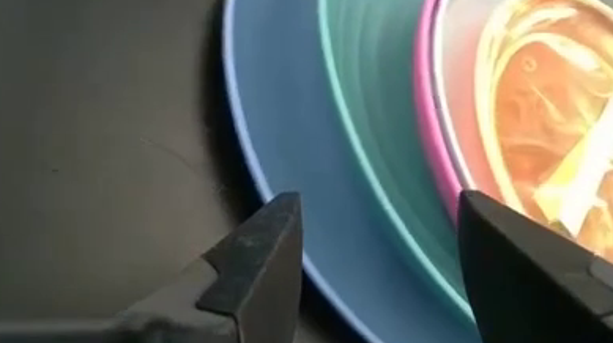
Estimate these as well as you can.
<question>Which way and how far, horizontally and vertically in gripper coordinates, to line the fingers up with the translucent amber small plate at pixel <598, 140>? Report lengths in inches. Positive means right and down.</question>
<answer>[4.2, 0.9]</answer>
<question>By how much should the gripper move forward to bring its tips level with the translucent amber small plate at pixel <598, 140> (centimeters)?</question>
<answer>11.2</answer>
